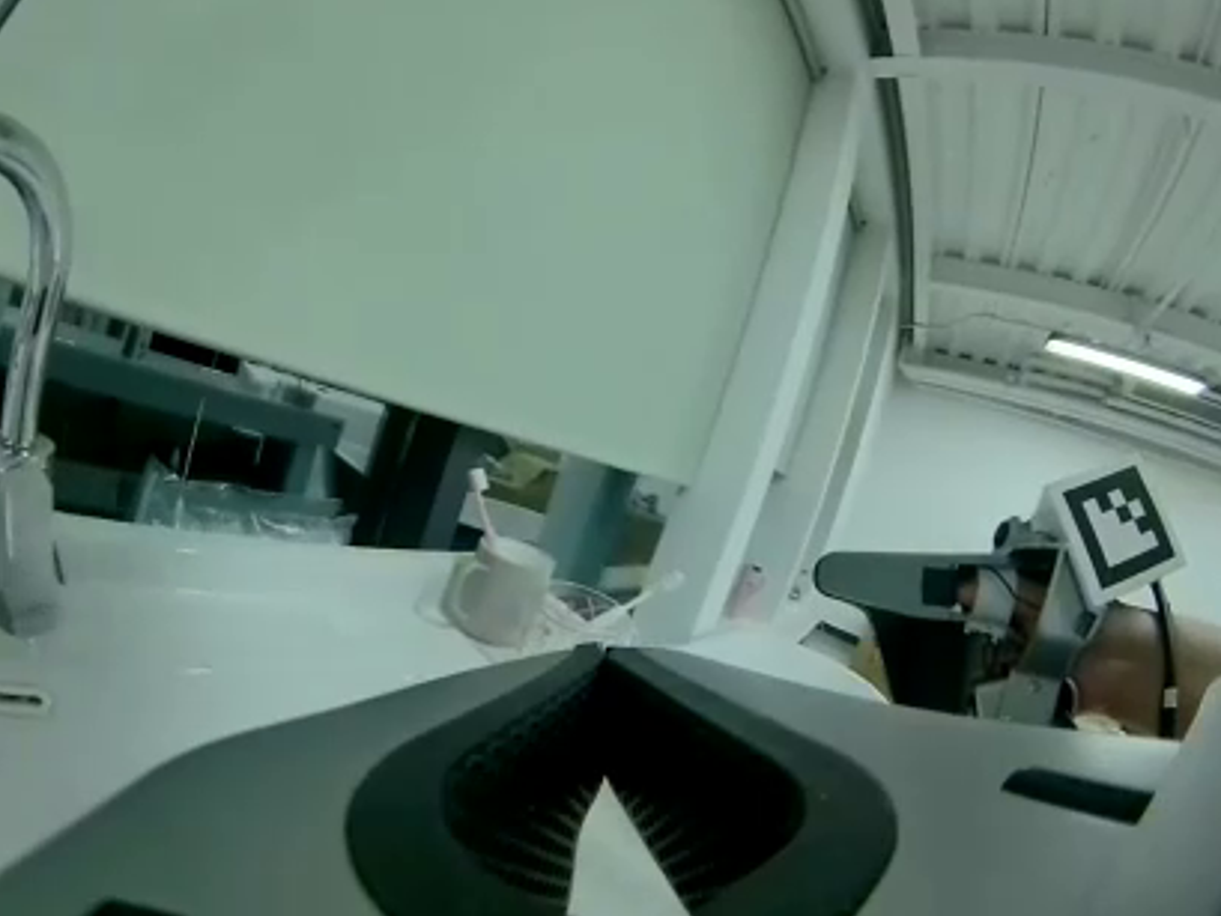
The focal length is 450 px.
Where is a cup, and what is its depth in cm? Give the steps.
Position in the image: (497, 589)
Endpoints: (451, 573), (538, 606)
Span in the image = √((538 − 451)² + (606 − 573)²) = 93 px
Real span ≈ 9.6 cm
Depth = focal length × real span ÷ span in the image = 450 × 9.6 ÷ 93 = 46.5 cm
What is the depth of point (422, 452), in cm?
76.9
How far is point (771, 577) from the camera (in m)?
2.14
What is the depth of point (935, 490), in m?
3.59
